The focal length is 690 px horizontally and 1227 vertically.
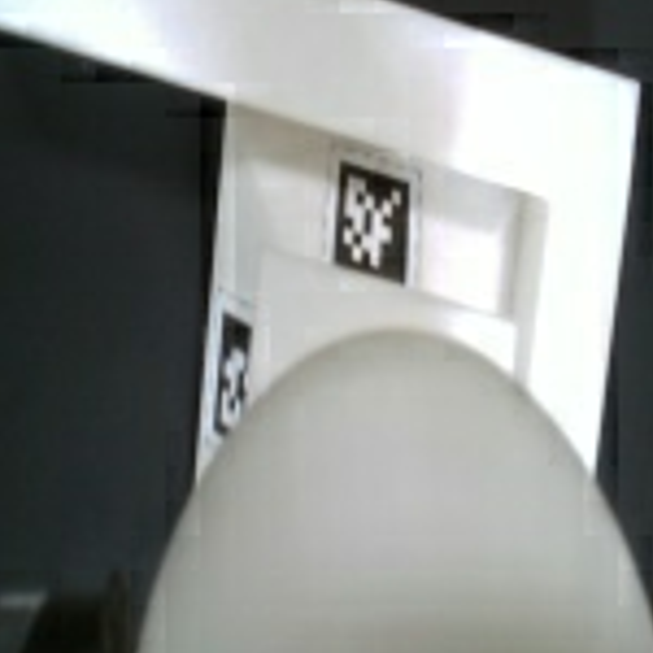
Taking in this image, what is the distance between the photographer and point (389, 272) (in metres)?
0.189

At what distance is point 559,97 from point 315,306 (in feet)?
0.247

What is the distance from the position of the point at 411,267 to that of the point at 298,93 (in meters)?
0.044

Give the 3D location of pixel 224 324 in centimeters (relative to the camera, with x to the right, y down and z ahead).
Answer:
(-2.9, 0.0, 19.4)

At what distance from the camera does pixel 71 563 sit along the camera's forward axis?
210mm

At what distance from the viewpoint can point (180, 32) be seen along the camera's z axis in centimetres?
16.7

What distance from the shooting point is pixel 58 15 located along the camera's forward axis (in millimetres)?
166

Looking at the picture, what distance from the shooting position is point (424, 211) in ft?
0.633

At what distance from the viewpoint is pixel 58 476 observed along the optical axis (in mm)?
208

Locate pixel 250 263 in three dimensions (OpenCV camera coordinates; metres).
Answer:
(-0.021, -0.010, 0.188)

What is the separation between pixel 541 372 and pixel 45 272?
14.1 cm

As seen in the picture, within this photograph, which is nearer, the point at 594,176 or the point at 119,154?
the point at 594,176

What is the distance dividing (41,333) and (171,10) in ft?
0.240

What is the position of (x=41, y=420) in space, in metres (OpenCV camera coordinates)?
(-0.084, 0.015, 0.206)

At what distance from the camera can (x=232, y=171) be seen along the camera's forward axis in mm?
191

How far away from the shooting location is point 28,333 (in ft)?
0.667

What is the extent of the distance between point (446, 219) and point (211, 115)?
0.229 ft

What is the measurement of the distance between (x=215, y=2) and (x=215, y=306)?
0.050 meters

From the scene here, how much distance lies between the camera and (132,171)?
20.0 cm

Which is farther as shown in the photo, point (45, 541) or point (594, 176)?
point (45, 541)

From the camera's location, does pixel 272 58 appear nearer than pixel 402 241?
Yes
